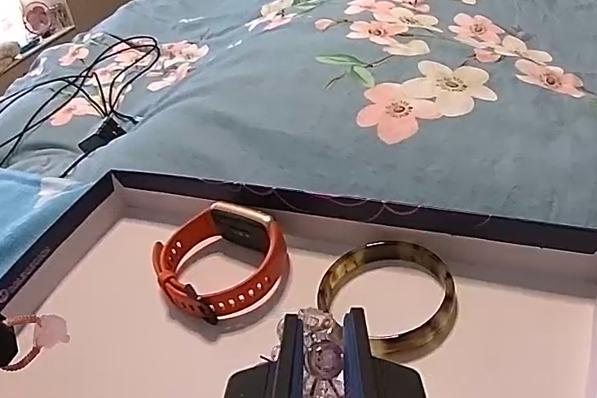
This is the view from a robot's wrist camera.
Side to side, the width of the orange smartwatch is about 66 mm.
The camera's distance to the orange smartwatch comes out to 255 mm.
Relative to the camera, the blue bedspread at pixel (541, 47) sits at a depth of 606 mm.
